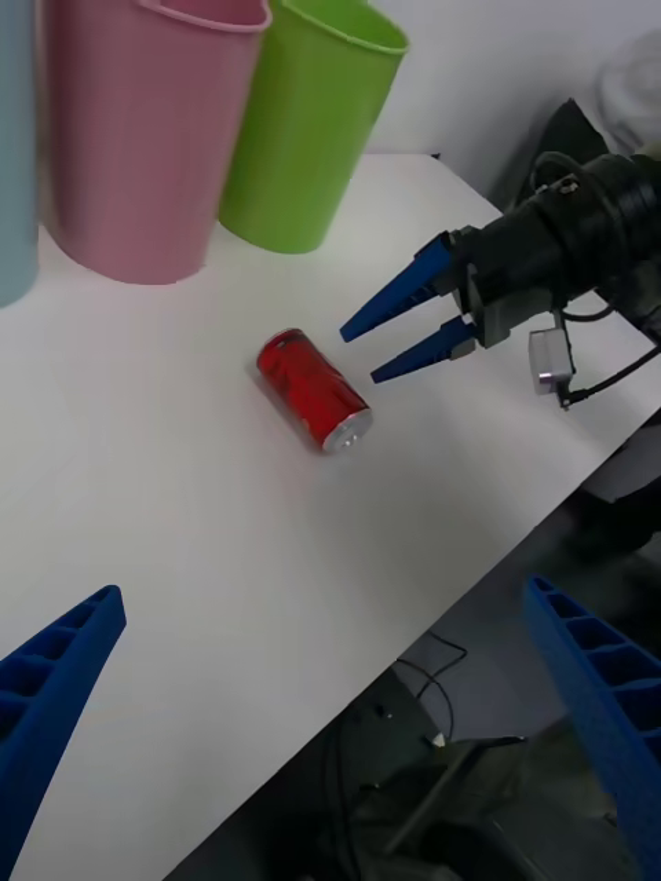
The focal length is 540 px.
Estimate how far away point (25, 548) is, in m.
0.33
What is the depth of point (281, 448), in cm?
45.6
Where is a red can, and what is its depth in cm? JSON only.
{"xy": [324, 402], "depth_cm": 43.9}
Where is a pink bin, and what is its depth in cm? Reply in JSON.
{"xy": [143, 124], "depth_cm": 40.0}
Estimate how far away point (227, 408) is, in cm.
46.1
